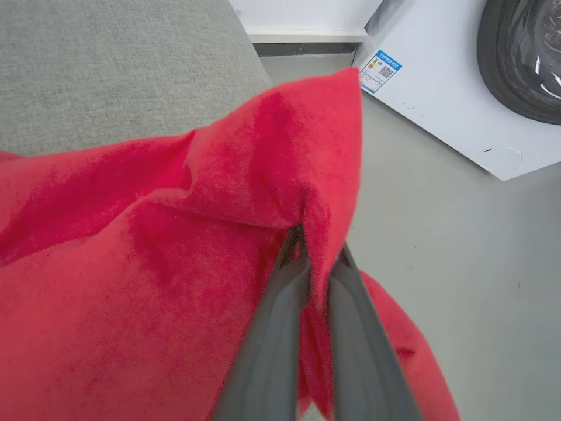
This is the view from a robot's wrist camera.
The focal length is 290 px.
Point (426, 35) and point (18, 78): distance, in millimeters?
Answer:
576 mm
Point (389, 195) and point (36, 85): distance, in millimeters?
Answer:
526 mm
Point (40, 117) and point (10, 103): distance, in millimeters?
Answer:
14 mm
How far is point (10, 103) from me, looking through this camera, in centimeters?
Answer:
Roughly 13.6 cm from the viewpoint.
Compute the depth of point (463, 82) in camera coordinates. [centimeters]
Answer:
It's 50.7 cm away.
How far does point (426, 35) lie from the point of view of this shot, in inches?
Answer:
Point (426, 35) sits about 19.0 in away.
